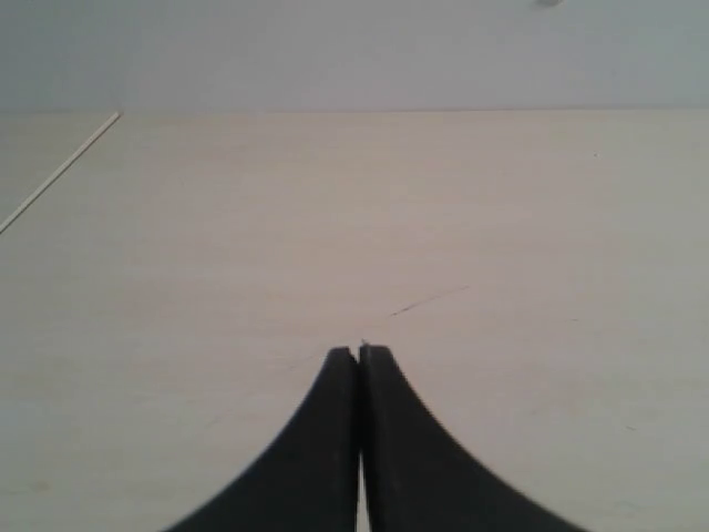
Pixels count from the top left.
Looking at this photo, would you say the point at (438,94) is nearer to the camera than the point at (379,435)? Yes or no?
Answer: No
Looking at this photo, would you say the point at (424,451) is nearer to the camera than the point at (121,473)? Yes or no?
Answer: Yes
Looking at this photo, would you say the point at (33,387) is nearer to the camera than the point at (682,251)? Yes or no?
Answer: Yes
What's the depth of the point at (299,457) in this frame? Give it in centimeters.
Answer: 7.6 centimeters
